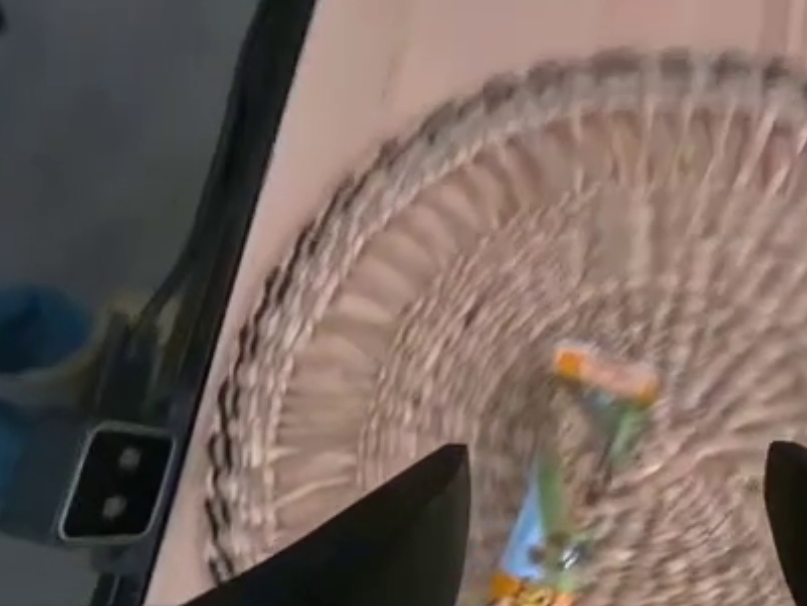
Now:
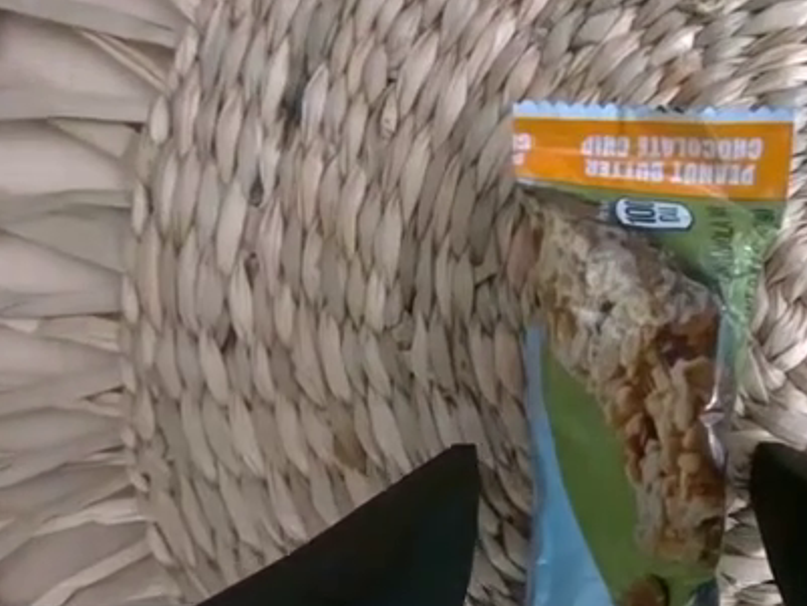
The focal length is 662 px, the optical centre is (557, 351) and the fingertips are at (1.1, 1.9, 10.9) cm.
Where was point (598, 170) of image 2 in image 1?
[584, 373]
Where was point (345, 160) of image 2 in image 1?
[487, 342]
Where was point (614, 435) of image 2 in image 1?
[560, 476]
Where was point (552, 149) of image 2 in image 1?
[569, 364]
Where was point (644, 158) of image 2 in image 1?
[604, 372]
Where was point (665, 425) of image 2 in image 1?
[584, 474]
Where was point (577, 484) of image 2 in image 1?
[545, 491]
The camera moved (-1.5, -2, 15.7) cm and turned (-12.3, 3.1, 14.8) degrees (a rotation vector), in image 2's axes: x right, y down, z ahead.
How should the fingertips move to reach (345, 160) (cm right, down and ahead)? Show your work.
In image 1: (487, 342)
Lens distortion: small
Corrected for the turn = (487, 342) rotated by (12.3, -3.1, -14.8) degrees = (430, 222)
Shift in x = 430 − 345 = 85 px
Pixels from centre = 430 − 557 = -127 px
Depth = (focal length × move right − pixels from centre × move ahead) ÷ shift = (662 × (-1.5) − (-127) × 15.7) ÷ 85 = (-993 − (-1993.9)) ÷ 85 = 1000.9 ÷ 85 = 11.8 cm
Right of the camera = (x − centre x) × depth ÷ focal length = (345 − 557) × 11.8 ÷ 662 = -3.8 cm
Down from the camera = (y − centre y) × depth ÷ focal length = (160 − 351) × 11.8 ÷ 662 = -3.4 cm
From the fingertips = (right, down, depth) − fingertips = (-3.8, -3.4, 11.8) − (1.1, 1.9, 10.9) = (-4.9, -5.3, 0.9) cm
If I closed now, would that point be between the fingertips? no
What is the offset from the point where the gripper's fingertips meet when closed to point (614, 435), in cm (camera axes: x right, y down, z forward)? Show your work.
In image 1: (560, 476)
Lens distortion: small
Corrected for the turn = (560, 476) rotated by (12.3, -3.1, -14.8) degrees = (538, 334)
Shift in y = 334 − 435 = -101 px
Pixels from centre = 334 − 351 = -17 px
Depth = (focal length × move down − pixels from centre × move ahead) ÷ shift = (662 × (-2) − (-17) × 15.7) ÷ (-101) = (-1324 − (-266.9)) ÷ (-101) = -1057.1 ÷ (-101) = 10.5 cm
Right of the camera = (x − centre x) × depth ÷ focal length = (614 − 557) × 10.5 ÷ 662 = 0.9 cm
Down from the camera = (y − centre y) × depth ÷ focal length = (435 − 351) × 10.5 ÷ 662 = 1.3 cm
From the fingertips = (right, down, depth) − fingertips = (0.9, 1.3, 10.5) − (1.1, 1.9, 10.9) = (-0.2, -0.6, -0.4) cm
If I closed now, would that point be between the fingertips? yes
